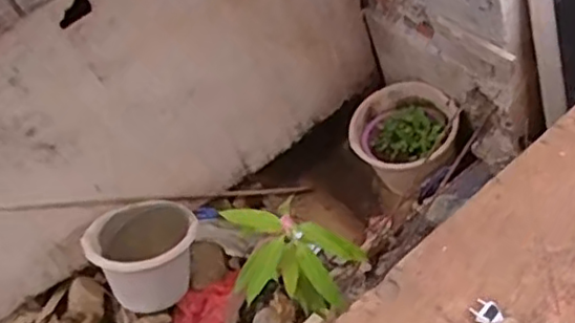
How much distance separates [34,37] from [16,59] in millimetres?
58

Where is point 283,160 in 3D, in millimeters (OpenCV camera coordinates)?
(-9, -1, 1863)

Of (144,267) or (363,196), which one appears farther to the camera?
(363,196)

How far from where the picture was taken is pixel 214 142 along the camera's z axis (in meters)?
1.75

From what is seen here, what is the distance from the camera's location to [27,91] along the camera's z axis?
1483 millimetres

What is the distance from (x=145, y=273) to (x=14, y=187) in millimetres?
344

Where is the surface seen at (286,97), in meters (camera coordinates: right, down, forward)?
(0.000, -0.162, 1.761)

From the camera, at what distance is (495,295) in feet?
2.95

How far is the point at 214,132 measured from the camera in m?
1.73

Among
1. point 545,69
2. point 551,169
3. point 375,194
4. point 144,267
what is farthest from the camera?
point 375,194

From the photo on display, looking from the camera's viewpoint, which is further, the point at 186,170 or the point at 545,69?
the point at 186,170

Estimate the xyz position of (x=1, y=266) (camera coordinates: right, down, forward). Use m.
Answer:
(-0.667, 0.248, 1.680)

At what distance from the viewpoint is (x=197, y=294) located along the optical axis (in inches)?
67.88

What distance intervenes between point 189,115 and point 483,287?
37.84 inches

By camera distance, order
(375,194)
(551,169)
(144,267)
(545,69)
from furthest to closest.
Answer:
(375,194)
(144,267)
(545,69)
(551,169)

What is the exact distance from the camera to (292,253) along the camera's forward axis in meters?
1.19

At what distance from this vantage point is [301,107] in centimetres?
179.2

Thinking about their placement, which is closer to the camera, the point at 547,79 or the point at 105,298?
the point at 547,79

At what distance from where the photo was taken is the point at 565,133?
101.5 centimetres

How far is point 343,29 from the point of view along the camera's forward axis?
172.6 cm

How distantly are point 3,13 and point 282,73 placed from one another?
2.072ft

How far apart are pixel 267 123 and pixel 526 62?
0.67 meters

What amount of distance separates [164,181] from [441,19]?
771 mm
